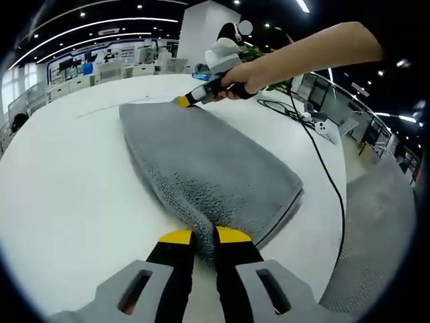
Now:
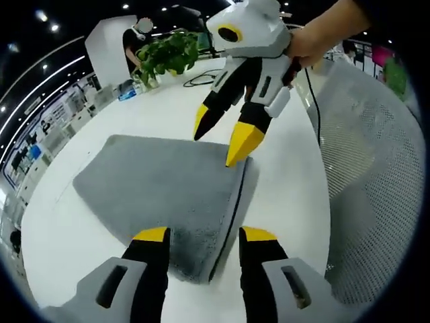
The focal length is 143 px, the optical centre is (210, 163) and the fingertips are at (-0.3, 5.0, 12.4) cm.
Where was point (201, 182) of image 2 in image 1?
[259, 182]
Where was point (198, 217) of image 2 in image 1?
[246, 210]
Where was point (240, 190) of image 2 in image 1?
[287, 211]
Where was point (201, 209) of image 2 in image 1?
[251, 204]
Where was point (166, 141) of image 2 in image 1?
[236, 131]
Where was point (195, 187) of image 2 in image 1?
[253, 182]
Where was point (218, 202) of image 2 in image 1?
[268, 207]
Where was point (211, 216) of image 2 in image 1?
[258, 215]
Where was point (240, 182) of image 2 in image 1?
[290, 204]
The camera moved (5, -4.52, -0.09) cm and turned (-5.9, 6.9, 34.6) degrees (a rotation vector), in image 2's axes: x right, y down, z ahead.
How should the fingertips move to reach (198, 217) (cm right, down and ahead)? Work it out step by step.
Match in image 1: (246, 210)
Lens distortion: too large to triangulate
Depth ~ 14.8 cm
Right of the camera ~ -1.3 cm
Down from the camera ~ 5.9 cm
From the fingertips = (right, down, depth) - fingertips = (-1.3, 5.9, 14.8) - (-0.3, 5.0, 12.4) = (-1.0, 0.9, 2.4) cm
Is that point where the fingertips would close? no
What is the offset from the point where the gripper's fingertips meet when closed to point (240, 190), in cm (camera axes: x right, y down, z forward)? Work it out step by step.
Match in image 1: (287, 211)
Lens distortion: large, but it mostly cancels out here
Corrected for the turn = (287, 211) rotated by (5.9, -6.9, -34.6) degrees = (274, 150)
Disparity in y = 150 - 190 = -40 px
Pixels from centre = 150 - 163 = -13 px
Depth = (focal length * move down - pixels from centre * move ahead) / disparity = (143 * (-4.52) - (-13) * (-0.09)) / (-40) = (-646.36 - 1.17) / (-40) = -647.53 / (-40) = 16.2 cm
Right of the camera = (x - centre x) * depth / focal length = (240 - 210) * 16.2 / 143 = 3.4 cm
Down from the camera = (y - centre y) * depth / focal length = (190 - 163) * 16.2 / 143 = 3.1 cm
From the fingertips = (right, down, depth) - fingertips = (3.4, 3.1, 16.2) - (-0.3, 5.0, 12.4) = (3.7, -1.9, 3.8) cm
Is that point where the fingertips would close? no
